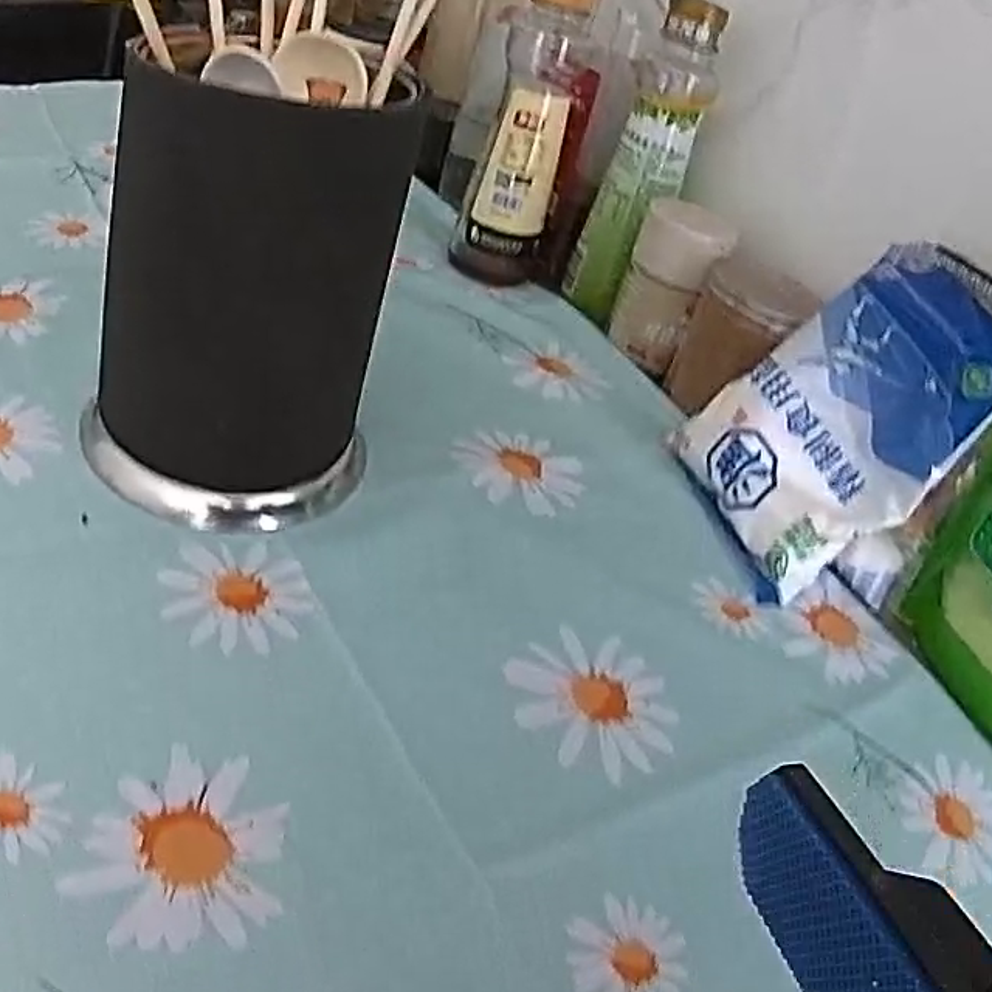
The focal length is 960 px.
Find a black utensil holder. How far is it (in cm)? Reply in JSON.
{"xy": [253, 214], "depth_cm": 29.0}
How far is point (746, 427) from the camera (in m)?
0.416
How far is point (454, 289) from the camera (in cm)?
55.4
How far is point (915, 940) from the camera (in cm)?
7.3
